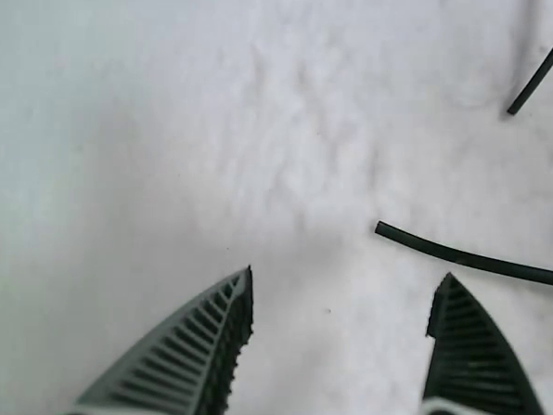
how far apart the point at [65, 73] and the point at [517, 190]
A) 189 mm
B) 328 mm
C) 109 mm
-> A)
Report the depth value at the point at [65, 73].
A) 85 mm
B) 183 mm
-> B)
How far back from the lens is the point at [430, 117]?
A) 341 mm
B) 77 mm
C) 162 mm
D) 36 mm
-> C)
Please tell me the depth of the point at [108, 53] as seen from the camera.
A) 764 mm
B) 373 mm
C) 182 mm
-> C)
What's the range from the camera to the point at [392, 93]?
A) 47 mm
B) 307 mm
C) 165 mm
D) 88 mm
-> C)
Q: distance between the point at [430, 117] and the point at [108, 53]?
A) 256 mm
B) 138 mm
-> B)
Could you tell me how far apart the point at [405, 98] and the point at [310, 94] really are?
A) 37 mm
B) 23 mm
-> A)
